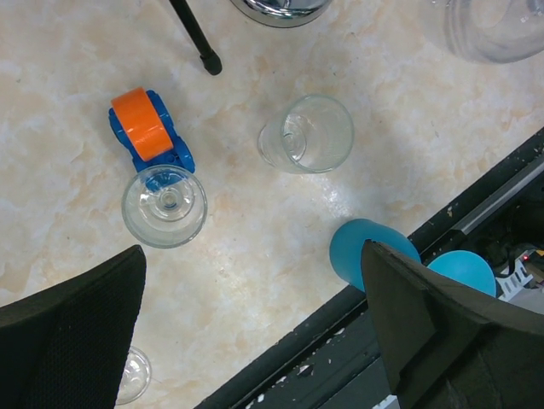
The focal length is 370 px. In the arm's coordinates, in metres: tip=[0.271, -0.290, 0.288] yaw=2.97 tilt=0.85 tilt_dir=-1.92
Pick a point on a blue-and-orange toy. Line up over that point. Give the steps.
Blue-and-orange toy: pixel (140, 119)
Spot straight below the gripper: (209, 212)
Error right in the image ≈ -0.067 m
Error up in the image ≈ 0.086 m
Image right, in the arm's axes = (cos(yaw), sin(yaw)) = (cos(2.97), sin(2.97)) = (-0.985, 0.171)
Image up, in the arm's axes = (-sin(yaw), cos(yaw)) = (-0.171, -0.985)
Move = error right · image right + error up · image up = -0.067 · (-0.985, 0.171) + 0.086 · (-0.171, -0.985) = (0.051, -0.096) m
New position = tip + move = (0.271, -0.290) + (0.051, -0.096) = (0.322, -0.386) m
Distance to move = √(0.051² + (-0.096)²) = 0.109 m
Lined up before the move (within 0.02 m)? 0.109 ≥ 0.02, so no
